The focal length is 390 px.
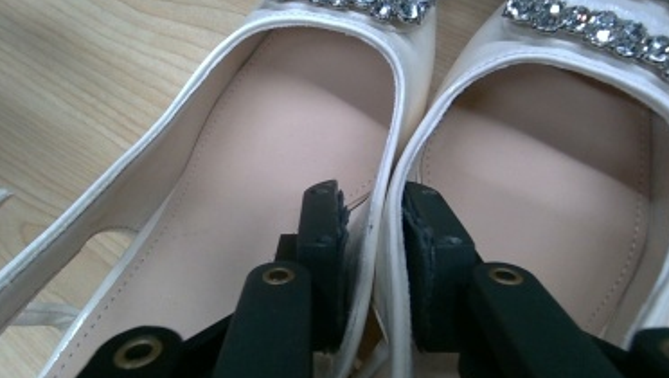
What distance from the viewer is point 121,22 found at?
0.607ft

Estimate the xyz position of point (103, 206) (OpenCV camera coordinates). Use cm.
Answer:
(-6.3, 0.5, 10.6)

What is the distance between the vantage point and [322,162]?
13.5 centimetres

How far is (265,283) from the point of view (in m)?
0.068

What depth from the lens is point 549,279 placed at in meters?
0.105

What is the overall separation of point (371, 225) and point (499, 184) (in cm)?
5.4

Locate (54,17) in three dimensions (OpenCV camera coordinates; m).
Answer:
(-0.138, -0.085, 0.193)

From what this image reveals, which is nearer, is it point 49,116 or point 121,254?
point 121,254

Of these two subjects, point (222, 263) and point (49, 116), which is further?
point (49, 116)

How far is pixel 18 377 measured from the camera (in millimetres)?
150

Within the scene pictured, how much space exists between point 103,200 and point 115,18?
124 millimetres

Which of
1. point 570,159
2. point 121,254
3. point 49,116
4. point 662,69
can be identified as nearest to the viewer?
point 662,69

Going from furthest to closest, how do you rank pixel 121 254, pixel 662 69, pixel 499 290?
pixel 121 254
pixel 662 69
pixel 499 290

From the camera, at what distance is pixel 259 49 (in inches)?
5.99

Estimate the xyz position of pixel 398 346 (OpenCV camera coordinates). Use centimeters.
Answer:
(1.3, 3.1, 7.6)

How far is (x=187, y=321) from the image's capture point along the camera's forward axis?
121mm

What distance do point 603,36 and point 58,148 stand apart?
8.12 inches

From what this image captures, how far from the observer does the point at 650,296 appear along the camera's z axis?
0.088 meters

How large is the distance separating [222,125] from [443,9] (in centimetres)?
9.9

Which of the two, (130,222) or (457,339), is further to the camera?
(130,222)

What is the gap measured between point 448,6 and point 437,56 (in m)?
0.023

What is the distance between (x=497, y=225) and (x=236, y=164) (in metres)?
0.091

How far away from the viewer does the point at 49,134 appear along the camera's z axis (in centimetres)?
17.6
